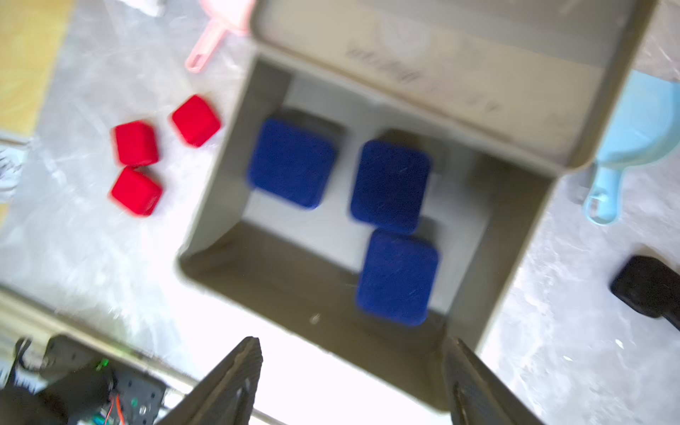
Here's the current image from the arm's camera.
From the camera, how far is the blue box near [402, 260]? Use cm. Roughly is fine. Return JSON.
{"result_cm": 17}

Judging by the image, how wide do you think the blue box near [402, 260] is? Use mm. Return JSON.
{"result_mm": 51}

